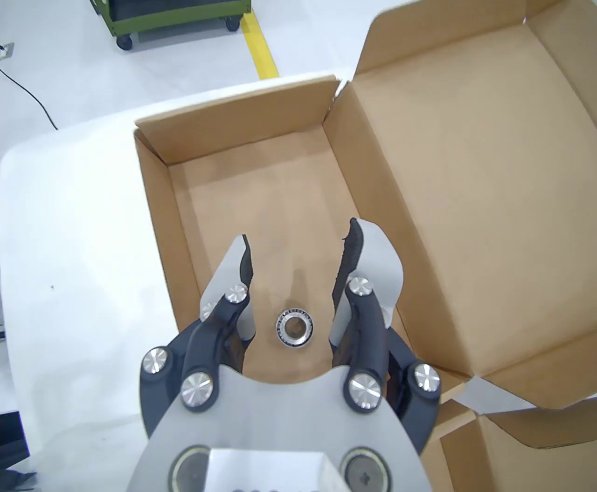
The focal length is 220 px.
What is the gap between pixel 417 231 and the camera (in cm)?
19.1

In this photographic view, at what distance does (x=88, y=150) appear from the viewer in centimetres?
25.8

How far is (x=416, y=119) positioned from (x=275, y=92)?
0.14 m

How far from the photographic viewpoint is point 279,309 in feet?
0.77

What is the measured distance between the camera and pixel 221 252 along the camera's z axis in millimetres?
242

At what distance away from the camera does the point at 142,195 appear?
0.827 ft

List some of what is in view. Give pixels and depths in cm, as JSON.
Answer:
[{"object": "worktop", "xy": [70, 209], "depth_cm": 24.4}, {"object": "bearing", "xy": [294, 328], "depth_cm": 22.3}]

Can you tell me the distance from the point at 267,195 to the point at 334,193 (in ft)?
0.26

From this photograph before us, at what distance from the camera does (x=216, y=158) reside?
262 millimetres

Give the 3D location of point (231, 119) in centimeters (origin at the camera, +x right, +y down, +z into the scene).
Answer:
(-6.3, -11.7, 22.3)

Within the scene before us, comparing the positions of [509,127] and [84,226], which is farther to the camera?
[84,226]

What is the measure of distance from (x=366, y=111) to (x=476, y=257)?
0.16 m

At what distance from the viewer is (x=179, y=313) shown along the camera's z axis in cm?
17.4

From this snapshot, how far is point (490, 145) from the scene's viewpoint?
18.3 cm

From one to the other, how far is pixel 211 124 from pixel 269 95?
6.5 centimetres

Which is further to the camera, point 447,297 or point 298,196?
point 298,196

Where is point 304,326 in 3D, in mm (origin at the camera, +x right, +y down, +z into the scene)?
(11, 92, 221)

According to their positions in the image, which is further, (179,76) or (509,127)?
(179,76)
